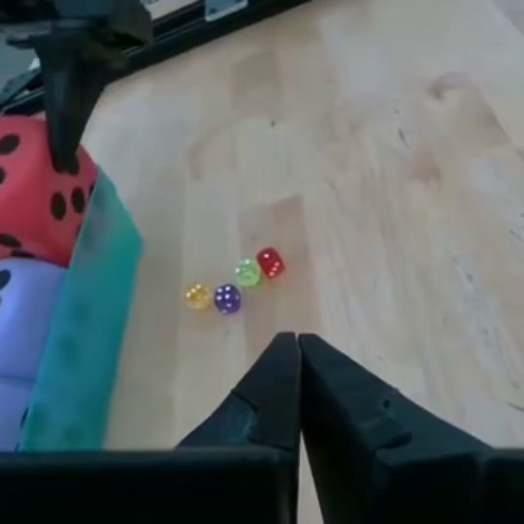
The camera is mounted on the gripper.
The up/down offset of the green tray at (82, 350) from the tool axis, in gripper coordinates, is 3.2 inches down.
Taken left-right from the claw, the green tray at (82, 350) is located 4.3 inches left.
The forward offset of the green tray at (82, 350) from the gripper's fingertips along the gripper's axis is 5.5 inches.
